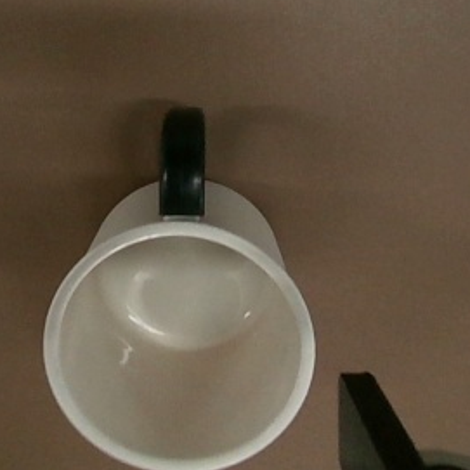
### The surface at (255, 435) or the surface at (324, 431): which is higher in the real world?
The surface at (255, 435)

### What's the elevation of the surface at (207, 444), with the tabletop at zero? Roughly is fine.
3 inches

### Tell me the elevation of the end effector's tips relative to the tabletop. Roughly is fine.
6 inches

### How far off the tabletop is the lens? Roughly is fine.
12 inches

